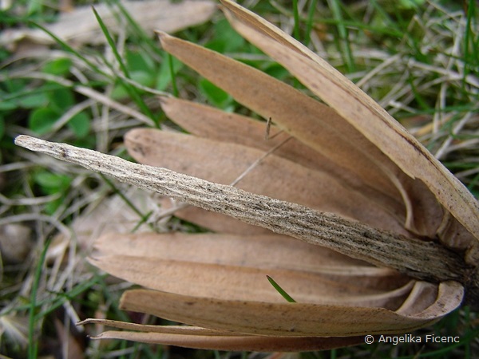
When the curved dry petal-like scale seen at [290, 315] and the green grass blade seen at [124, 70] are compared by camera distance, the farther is the green grass blade.
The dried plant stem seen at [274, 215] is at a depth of 0.08 m.
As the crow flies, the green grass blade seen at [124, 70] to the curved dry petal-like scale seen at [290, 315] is 0.05 m.
